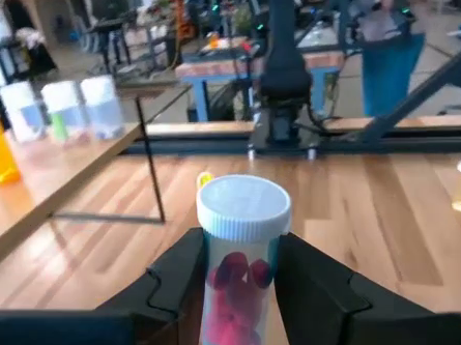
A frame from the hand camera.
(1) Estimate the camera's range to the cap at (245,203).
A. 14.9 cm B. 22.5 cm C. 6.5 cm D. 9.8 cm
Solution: D.
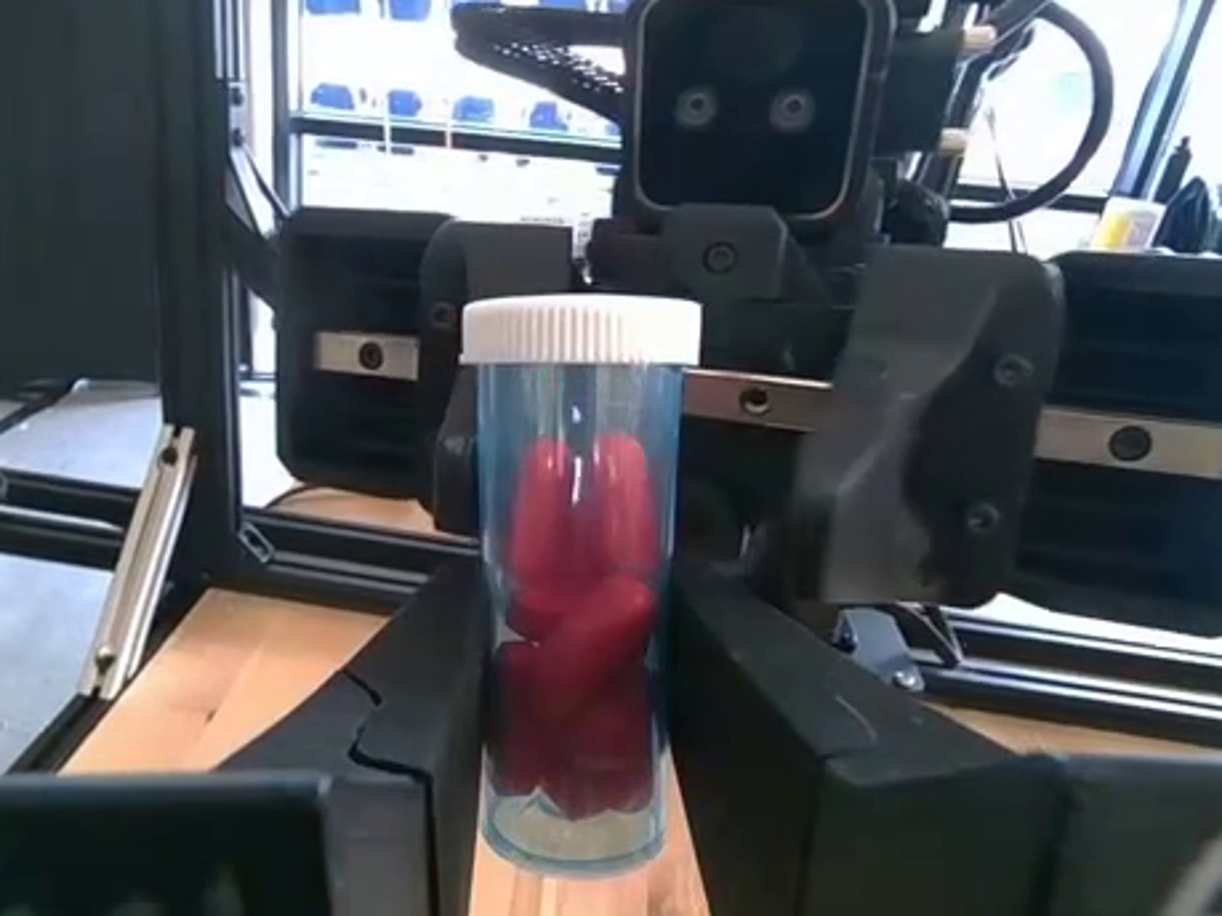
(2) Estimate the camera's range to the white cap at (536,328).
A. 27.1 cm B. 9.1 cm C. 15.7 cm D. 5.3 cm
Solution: B.
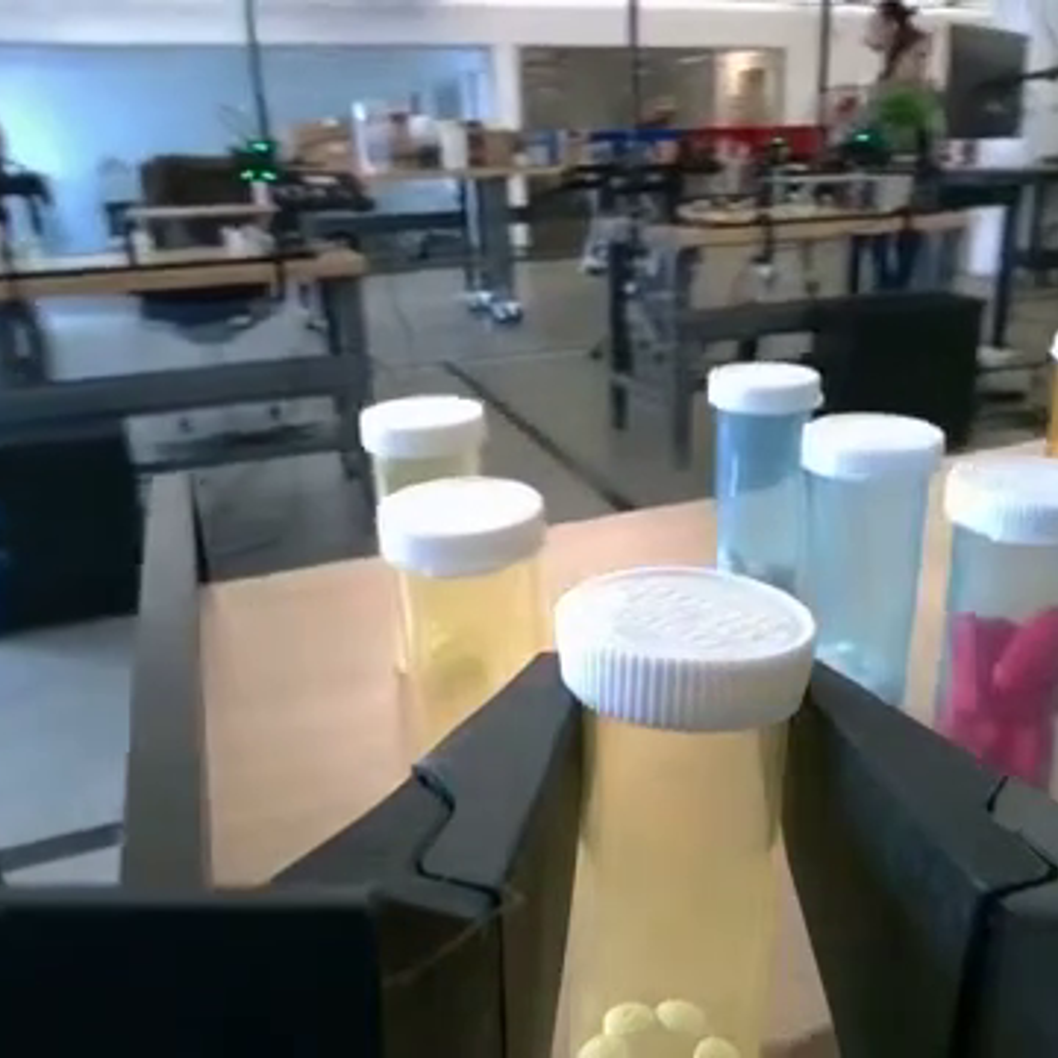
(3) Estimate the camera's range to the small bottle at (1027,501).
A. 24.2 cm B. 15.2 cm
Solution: B.
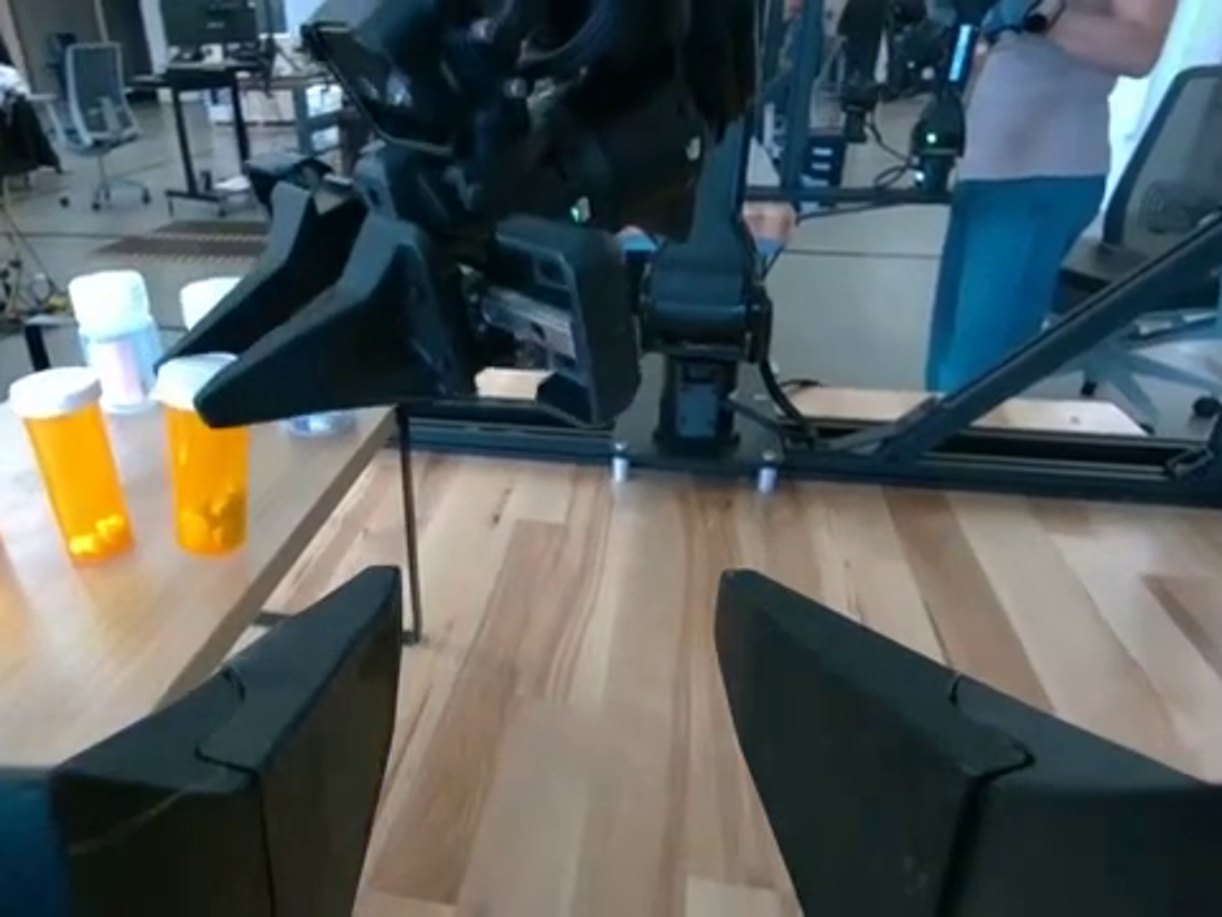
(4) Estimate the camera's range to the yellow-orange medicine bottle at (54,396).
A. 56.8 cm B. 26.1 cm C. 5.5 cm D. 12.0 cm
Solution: B.
